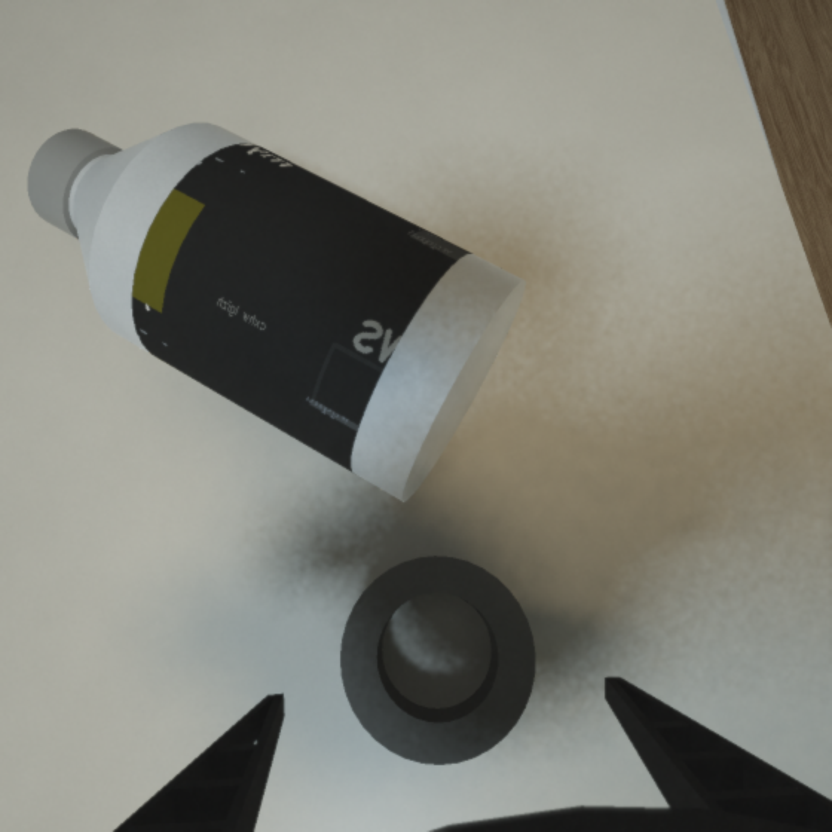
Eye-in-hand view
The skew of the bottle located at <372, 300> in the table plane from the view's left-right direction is 30 deg.
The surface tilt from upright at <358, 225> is 63 deg.
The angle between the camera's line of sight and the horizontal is 74 deg.
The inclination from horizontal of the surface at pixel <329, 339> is 25 deg.
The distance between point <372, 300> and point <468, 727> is 110 mm.
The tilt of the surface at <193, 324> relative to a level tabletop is 46 deg.
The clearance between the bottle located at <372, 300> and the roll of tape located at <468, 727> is 16 mm.
